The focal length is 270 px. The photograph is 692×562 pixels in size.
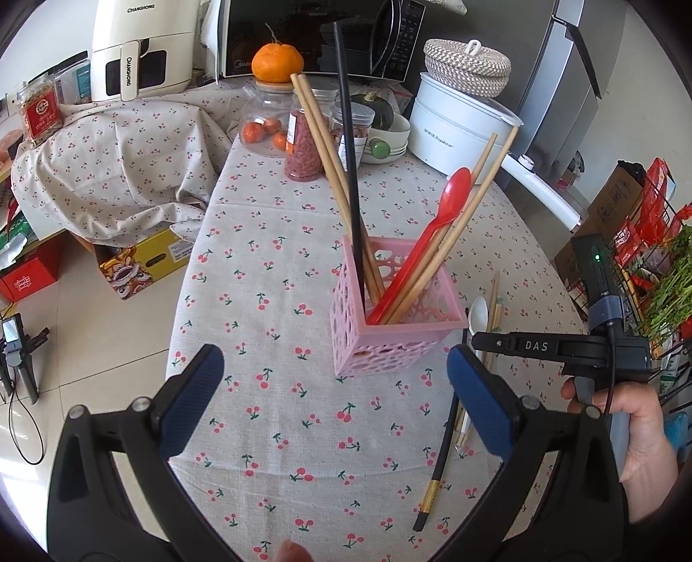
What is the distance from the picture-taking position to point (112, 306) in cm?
49.6

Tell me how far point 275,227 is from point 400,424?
0.826 feet

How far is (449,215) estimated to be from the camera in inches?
6.73

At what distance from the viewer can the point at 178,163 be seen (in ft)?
1.444

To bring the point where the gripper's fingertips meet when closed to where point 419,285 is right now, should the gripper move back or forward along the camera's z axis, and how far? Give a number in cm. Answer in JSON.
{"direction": "forward", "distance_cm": 5.5}

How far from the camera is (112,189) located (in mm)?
367

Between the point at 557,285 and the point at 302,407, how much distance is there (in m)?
0.459

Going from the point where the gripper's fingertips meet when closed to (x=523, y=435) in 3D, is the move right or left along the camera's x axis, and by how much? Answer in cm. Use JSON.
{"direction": "right", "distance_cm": 5.5}

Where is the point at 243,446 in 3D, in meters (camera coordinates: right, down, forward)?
(-0.071, 0.135, 0.165)

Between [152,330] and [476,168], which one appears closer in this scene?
[476,168]

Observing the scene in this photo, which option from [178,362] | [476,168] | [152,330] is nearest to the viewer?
[476,168]

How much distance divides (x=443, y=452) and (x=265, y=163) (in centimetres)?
44.7

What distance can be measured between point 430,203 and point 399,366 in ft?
0.952

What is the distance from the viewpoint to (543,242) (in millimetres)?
989

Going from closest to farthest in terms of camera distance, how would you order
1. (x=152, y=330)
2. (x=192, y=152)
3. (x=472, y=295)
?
1. (x=472, y=295)
2. (x=192, y=152)
3. (x=152, y=330)

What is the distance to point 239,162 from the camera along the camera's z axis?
1.265ft

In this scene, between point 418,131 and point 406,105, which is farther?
point 406,105

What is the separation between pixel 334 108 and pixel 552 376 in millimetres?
458

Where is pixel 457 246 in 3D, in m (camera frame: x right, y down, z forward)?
(0.179, -0.037, 0.358)

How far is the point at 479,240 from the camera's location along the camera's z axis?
37.8cm

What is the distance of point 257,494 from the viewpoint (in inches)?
5.57

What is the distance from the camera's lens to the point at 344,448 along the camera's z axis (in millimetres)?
178

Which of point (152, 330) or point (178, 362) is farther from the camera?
point (152, 330)

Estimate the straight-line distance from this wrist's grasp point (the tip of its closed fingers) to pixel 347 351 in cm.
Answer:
5.6

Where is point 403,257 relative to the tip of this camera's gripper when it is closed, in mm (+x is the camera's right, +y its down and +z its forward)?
(54, -46, 70)

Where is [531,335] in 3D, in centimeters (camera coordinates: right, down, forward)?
(13.3, 4.3, 13.9)

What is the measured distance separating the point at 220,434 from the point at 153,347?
17.35 inches
